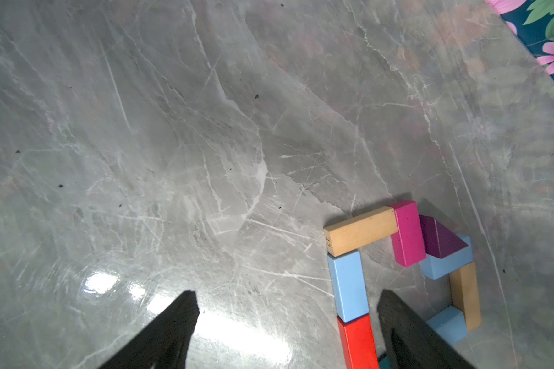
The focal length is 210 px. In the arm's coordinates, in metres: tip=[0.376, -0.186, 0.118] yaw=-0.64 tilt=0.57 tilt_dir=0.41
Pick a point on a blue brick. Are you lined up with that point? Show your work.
Blue brick: at (447, 322)
Where the gripper would land: (258, 241)
Gap right in the picture ~ 0.213 m
Gap up in the picture ~ -0.098 m
Picture right, in the arm's axes = (cos(yaw), sin(yaw)) = (cos(-0.64), sin(-0.64)) = (0.802, -0.597)
Picture up, in the arm's axes = (-sin(yaw), cos(yaw)) = (0.597, 0.802)
Move = gap right * picture right + gap up * picture up = 0.213 * (0.802, -0.597) + (-0.098) * (0.597, 0.802) = (0.112, -0.206) m
Goal = tip + move = (0.376, -0.186) + (0.112, -0.206) = (0.488, -0.392) m
Length of the move = sqrt(0.112**2 + (-0.206)**2) = 0.234 m
Lined up (within 0.02 m)? 0.234 >= 0.02, so no
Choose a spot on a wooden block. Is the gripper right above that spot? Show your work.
Wooden block: at (353, 233)
Where the gripper would land: (258, 241)
Gap right in the picture ~ 0.089 m
Gap up in the picture ~ 0.005 m
Picture right, in the arm's axes = (cos(yaw), sin(yaw)) = (cos(-0.64), sin(-0.64)) = (0.802, -0.597)
Picture up, in the arm's axes = (-sin(yaw), cos(yaw)) = (0.597, 0.802)
Move = gap right * picture right + gap up * picture up = 0.089 * (0.802, -0.597) + 0.005 * (0.597, 0.802) = (0.074, -0.049) m
Goal = tip + move = (0.376, -0.186) + (0.074, -0.049) = (0.450, -0.235) m
Length of the move = sqrt(0.074**2 + (-0.049)**2) = 0.089 m
Lined up (within 0.02 m)? 0.089 >= 0.02, so no
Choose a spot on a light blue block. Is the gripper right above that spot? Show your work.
Light blue block: at (346, 276)
Where the gripper would land: (258, 241)
Gap right in the picture ~ 0.082 m
Gap up in the picture ~ -0.033 m
Picture right, in the arm's axes = (cos(yaw), sin(yaw)) = (cos(-0.64), sin(-0.64)) = (0.802, -0.597)
Picture up, in the arm's axes = (-sin(yaw), cos(yaw)) = (0.597, 0.802)
Move = gap right * picture right + gap up * picture up = 0.082 * (0.802, -0.597) + (-0.033) * (0.597, 0.802) = (0.046, -0.075) m
Goal = tip + move = (0.376, -0.186) + (0.046, -0.075) = (0.422, -0.261) m
Length of the move = sqrt(0.046**2 + (-0.075)**2) = 0.088 m
Lined up (within 0.02 m)? 0.088 >= 0.02, so no
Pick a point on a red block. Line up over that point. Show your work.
Red block: at (355, 331)
Where the gripper would land: (258, 241)
Gap right in the picture ~ 0.093 m
Gap up in the picture ~ -0.086 m
Picture right, in the arm's axes = (cos(yaw), sin(yaw)) = (cos(-0.64), sin(-0.64)) = (0.802, -0.597)
Picture up, in the arm's axes = (-sin(yaw), cos(yaw)) = (0.597, 0.802)
Move = gap right * picture right + gap up * picture up = 0.093 * (0.802, -0.597) + (-0.086) * (0.597, 0.802) = (0.023, -0.124) m
Goal = tip + move = (0.376, -0.186) + (0.023, -0.124) = (0.399, -0.310) m
Length of the move = sqrt(0.023**2 + (-0.124)**2) = 0.126 m
Lined up to begin with (within 0.02 m)? 0.126 >= 0.02, so no
